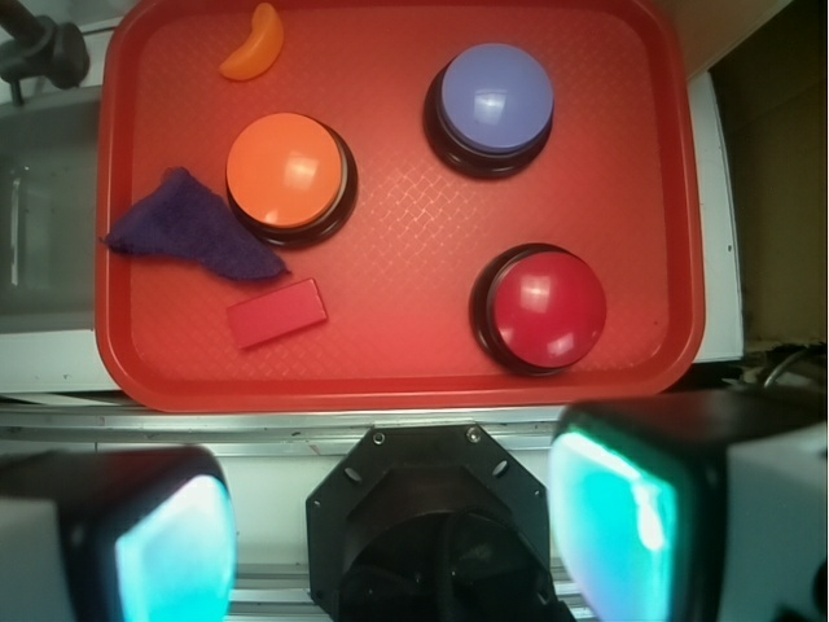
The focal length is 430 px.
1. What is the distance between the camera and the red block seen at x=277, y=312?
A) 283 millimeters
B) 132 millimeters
A
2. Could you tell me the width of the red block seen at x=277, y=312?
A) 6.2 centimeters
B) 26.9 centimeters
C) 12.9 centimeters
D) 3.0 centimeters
D
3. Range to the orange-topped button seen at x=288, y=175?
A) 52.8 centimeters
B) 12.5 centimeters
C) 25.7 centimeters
C
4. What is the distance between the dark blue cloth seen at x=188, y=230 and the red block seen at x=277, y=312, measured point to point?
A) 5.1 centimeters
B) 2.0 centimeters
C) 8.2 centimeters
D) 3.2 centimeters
C
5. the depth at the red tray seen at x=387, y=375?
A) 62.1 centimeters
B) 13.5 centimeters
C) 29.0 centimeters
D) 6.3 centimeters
C
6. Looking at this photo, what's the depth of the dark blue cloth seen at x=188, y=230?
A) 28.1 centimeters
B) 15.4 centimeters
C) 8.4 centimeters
A
